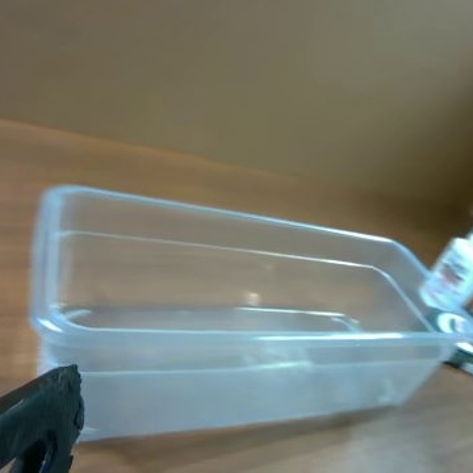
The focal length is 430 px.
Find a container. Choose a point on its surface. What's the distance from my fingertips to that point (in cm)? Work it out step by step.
Where the fingertips would meet: pixel (285, 388), depth ≈ 9.5 cm
Container: pixel (231, 317), depth ≈ 38.3 cm
Ahead = object depth - fingertip depth = 38.3 - 9.5 = 28.8 cm
Right of the fingertips ≈ -5.1 cm
Down from the fingertips ≈ 3.8 cm
Distance = √(ahead² + right² + down²) = √(28.8² + (-5.1)² + 3.8²) = 29.5 cm
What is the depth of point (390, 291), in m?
0.406
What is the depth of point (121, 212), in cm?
29.6
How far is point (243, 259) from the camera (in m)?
0.364
